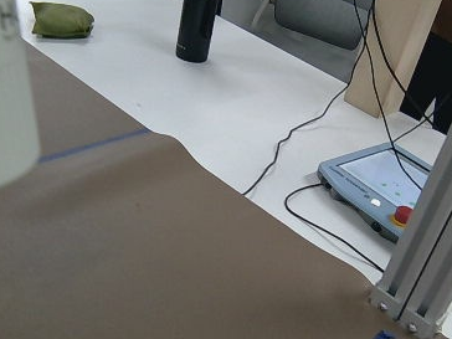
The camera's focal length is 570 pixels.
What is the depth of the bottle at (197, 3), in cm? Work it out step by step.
Actual span ≈ 6.8 cm
Opposite edges: (183, 1), (217, 6)
Span in the image = √((217 - 183)² + (6 - 1)²) = 34 px
Depth = focal length · actual span / span in the image = 570 · 6.8 / 34 = 114.0 cm
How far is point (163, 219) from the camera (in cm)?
60.3
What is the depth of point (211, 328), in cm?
49.3
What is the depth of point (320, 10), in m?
2.378
